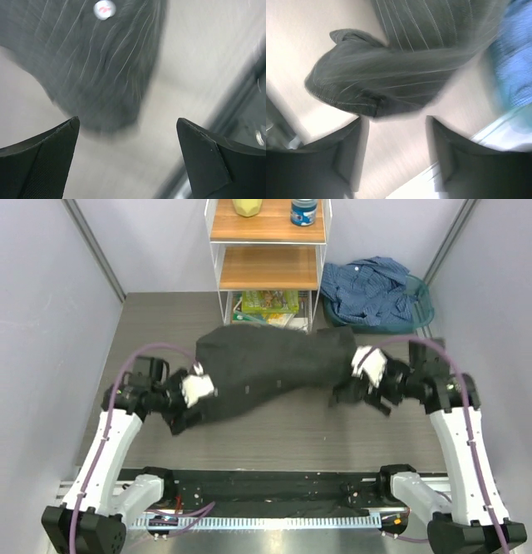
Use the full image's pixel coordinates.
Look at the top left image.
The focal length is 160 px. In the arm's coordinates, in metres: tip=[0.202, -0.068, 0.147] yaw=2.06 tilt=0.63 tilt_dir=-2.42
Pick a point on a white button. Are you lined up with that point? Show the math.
White button: pixel (104, 9)
Spot straight below the gripper: (144, 89)
Gap right in the image ≈ -0.063 m
Gap up in the image ≈ 0.128 m
Image right, in the arm's axes = (cos(yaw), sin(yaw)) = (cos(2.06), sin(2.06)) = (-0.470, 0.883)
Image up, in the arm's axes = (-sin(yaw), cos(yaw)) = (-0.883, -0.470)
Move = gap right · image right + gap up · image up = -0.063 · (-0.470, 0.883) + 0.128 · (-0.883, -0.470) = (-0.083, -0.116) m
New position = tip + move = (0.202, -0.068) + (-0.083, -0.116) = (0.119, -0.184) m
Distance to move = √((-0.083)² + (-0.116)²) = 0.143 m
Lined up (within 0.02 m)? 0.143 ≥ 0.02, so no
